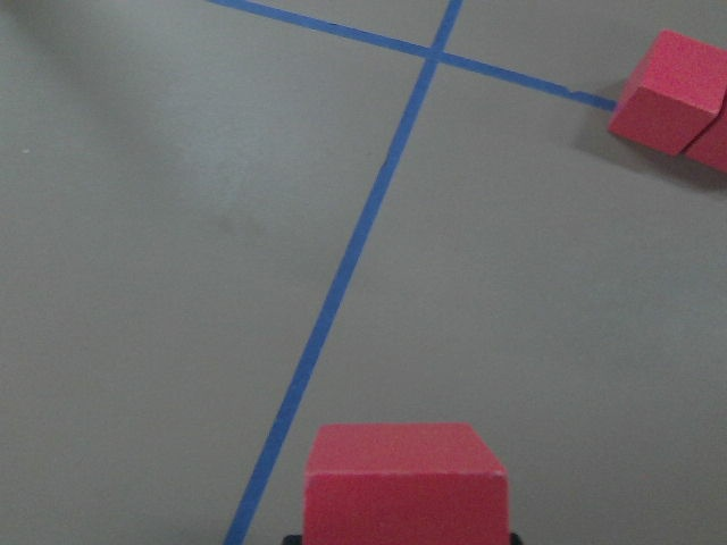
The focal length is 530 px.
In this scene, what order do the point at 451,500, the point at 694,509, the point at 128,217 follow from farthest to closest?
the point at 128,217, the point at 694,509, the point at 451,500

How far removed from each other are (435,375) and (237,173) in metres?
0.18

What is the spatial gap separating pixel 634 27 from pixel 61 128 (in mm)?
420

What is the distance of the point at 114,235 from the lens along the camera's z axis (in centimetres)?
33.7

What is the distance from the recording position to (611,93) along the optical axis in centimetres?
37.6

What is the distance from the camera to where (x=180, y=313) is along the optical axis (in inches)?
12.68

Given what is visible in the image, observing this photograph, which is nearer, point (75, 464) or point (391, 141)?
point (75, 464)

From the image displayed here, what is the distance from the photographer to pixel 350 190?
0.35 m

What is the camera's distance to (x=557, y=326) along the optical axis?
324 mm

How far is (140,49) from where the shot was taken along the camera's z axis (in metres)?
0.38

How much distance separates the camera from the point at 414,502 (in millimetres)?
126

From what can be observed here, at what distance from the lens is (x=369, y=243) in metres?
0.34

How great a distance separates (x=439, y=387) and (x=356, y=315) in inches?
2.59

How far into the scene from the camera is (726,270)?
13.23 inches

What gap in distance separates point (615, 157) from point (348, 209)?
0.19 metres

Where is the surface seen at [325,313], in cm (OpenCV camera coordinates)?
(-2.3, 2.4, 32.3)

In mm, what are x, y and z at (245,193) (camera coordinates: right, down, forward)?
(-77, -54, 347)

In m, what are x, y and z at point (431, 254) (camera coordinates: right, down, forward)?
(0.043, -0.013, 0.337)

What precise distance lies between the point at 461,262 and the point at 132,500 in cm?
23.6

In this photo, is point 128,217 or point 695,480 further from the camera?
point 128,217

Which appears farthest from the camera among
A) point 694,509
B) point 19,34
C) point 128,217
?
point 19,34

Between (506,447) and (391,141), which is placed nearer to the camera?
(506,447)

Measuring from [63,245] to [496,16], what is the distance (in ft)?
1.13
